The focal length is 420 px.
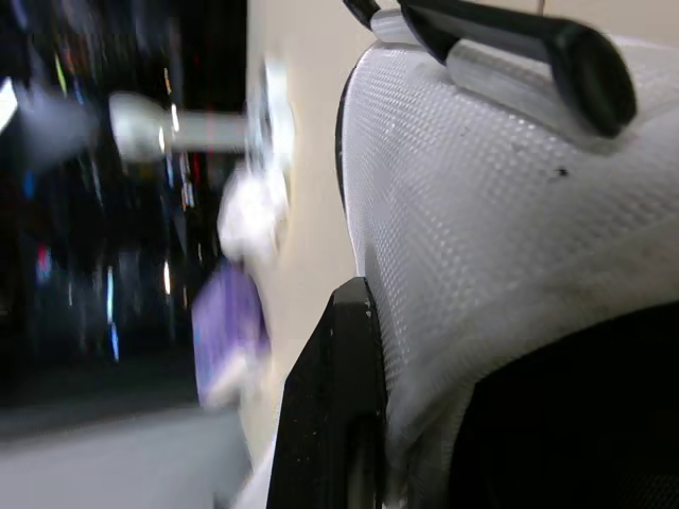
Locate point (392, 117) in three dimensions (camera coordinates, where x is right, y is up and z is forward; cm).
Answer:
(0.9, 2.6, 7.8)

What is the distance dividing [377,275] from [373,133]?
0.030m

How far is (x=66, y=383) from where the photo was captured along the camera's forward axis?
841 mm

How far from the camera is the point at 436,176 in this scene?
6.1cm

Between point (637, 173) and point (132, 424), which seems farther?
point (132, 424)

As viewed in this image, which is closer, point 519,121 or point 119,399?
point 519,121

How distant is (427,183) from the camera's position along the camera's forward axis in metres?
0.063

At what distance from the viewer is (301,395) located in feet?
0.209

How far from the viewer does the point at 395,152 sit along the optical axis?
74 millimetres

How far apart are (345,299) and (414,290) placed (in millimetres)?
17

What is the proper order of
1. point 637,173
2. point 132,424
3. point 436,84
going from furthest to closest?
point 132,424 → point 436,84 → point 637,173

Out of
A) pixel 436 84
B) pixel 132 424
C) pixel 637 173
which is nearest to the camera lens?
pixel 637 173

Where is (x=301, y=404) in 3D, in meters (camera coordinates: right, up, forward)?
(-0.006, -0.023, 0.063)

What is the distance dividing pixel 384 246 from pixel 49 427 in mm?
990

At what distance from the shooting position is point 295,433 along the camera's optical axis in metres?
0.060

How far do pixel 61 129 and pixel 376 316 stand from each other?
1.013 meters

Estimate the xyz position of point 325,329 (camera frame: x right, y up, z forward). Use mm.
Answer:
(-3, -13, 70)

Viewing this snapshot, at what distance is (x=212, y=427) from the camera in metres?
0.837

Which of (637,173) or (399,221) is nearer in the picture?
(637,173)

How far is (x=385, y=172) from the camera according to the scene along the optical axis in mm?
77

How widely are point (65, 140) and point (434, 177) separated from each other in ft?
3.348

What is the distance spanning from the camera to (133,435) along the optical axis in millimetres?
798
